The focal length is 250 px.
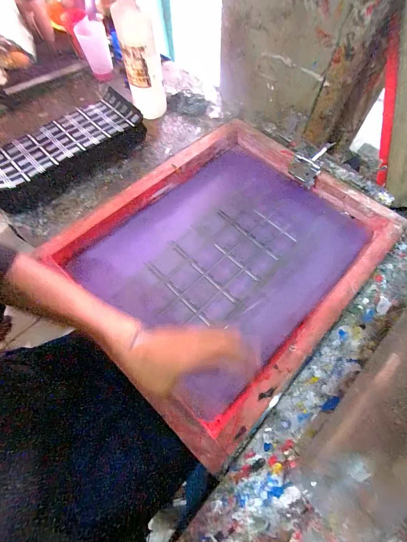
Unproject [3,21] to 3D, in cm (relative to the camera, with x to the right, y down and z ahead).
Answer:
(-54.7, -68.9, 73.0)

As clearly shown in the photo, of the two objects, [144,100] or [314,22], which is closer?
[314,22]

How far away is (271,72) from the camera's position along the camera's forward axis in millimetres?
641

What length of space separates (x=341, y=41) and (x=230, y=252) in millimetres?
498

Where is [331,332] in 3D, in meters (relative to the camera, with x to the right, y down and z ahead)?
(0.228, 0.109, 0.428)

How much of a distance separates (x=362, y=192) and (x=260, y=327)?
1.123ft

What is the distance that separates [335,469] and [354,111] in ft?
2.478

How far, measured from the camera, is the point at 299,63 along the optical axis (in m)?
0.600

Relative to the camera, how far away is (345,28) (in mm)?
496

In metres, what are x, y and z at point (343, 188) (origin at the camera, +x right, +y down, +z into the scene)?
(0.296, -0.172, 0.513)

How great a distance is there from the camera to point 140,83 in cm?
61.6

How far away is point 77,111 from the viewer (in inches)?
23.78

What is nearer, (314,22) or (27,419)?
(27,419)

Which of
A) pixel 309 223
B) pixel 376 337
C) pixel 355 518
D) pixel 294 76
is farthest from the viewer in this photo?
pixel 294 76

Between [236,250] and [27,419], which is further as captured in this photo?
[236,250]

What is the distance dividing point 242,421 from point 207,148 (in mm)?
550

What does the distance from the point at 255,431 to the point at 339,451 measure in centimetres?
12.0

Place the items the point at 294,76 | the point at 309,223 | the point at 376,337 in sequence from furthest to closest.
the point at 294,76, the point at 309,223, the point at 376,337

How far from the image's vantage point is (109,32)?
0.731 metres

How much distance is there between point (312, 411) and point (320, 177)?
1.496 feet

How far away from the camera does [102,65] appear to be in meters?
0.798

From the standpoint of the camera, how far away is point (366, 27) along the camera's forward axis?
477mm

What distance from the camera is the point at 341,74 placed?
55.6 cm
